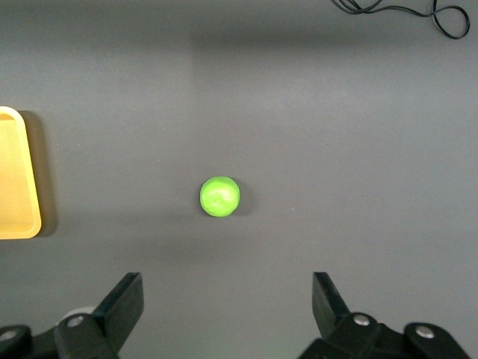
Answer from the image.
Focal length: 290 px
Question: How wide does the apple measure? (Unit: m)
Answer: 0.077 m

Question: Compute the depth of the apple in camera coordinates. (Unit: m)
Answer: 0.536 m

